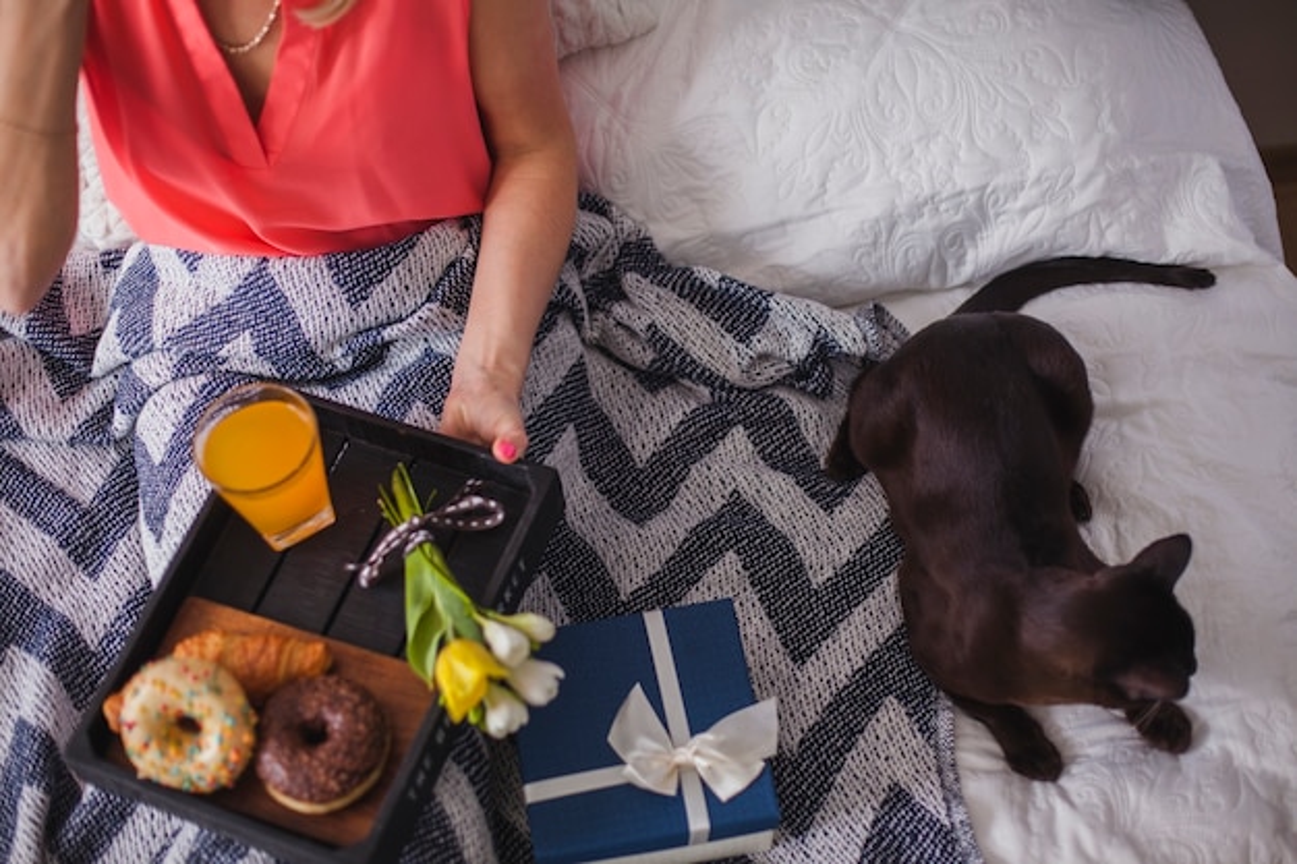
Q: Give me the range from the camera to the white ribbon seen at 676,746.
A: 131 centimeters
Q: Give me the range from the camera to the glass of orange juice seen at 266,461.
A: 120 centimeters
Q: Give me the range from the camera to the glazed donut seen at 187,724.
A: 110 centimeters
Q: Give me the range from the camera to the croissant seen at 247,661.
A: 112 centimeters
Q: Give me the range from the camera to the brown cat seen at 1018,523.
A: 136 centimeters
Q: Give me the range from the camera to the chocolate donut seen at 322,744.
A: 108 centimeters
